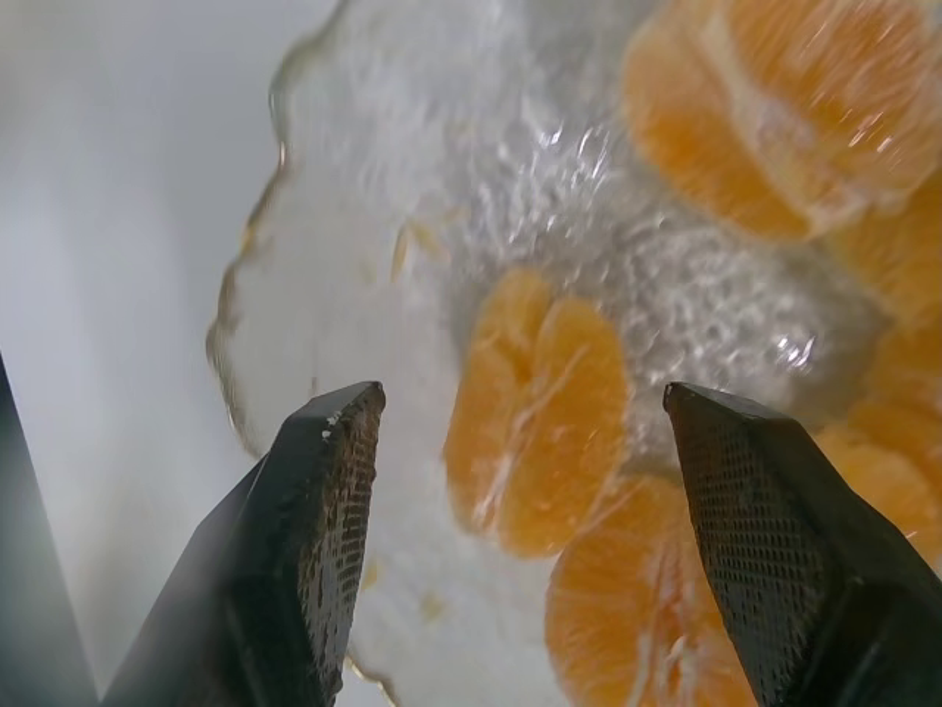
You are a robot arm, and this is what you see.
> How far from the camera would you say the orange segments is?
[A] 13.3 centimeters [B] 28.4 centimeters
[A]
> Tell me the actual length of the orange segments.
[A] 6.3 centimeters [B] 10.0 centimeters
[A]
> open gripper how much for the orange segments?
[A] 4.2 centimeters [B] 8.9 centimeters [C] 2.0 centimeters
[A]
